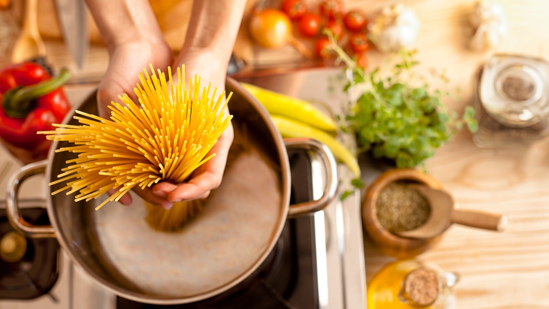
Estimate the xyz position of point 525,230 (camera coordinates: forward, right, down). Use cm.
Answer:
(66, 41, 12)

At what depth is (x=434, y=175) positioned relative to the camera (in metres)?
0.68

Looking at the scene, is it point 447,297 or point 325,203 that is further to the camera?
point 447,297

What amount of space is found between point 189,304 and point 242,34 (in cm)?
46

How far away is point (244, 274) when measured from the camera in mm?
389

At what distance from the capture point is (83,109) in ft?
1.45

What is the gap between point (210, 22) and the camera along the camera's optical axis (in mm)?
444

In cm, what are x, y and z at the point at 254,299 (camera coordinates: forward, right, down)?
(55, -3, 20)

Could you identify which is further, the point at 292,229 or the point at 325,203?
the point at 292,229

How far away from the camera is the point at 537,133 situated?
64 cm

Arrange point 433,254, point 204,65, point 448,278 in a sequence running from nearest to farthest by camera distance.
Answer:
1. point 204,65
2. point 448,278
3. point 433,254

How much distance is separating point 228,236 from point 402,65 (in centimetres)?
33

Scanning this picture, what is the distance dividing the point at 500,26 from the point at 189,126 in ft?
2.00

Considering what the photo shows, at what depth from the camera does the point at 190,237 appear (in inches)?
18.7

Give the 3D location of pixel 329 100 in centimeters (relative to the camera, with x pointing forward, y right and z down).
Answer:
(64, 9, -9)

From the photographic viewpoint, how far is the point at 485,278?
65 centimetres

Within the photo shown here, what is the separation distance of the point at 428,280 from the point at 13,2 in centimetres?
83

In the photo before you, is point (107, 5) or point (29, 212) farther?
point (29, 212)

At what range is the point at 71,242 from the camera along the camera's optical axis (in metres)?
0.43

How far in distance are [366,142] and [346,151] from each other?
34mm

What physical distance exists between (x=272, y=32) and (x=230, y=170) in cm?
31

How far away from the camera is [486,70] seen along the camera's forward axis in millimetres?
636

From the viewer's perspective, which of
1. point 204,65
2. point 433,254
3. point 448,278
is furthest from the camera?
point 433,254
